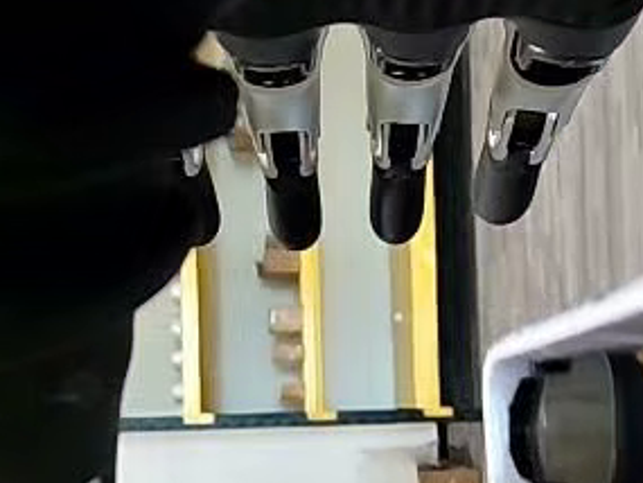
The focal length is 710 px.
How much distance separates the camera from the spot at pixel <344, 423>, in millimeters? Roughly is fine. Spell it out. One thousand eight hundred ninety-six millimetres
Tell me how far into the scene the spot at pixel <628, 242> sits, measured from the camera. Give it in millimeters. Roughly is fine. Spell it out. One thousand one hundred forty-nine millimetres
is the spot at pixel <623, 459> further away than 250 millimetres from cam Yes
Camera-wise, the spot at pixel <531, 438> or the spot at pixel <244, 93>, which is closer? The spot at pixel <244, 93>
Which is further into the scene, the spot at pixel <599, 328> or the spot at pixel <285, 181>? The spot at pixel <599, 328>
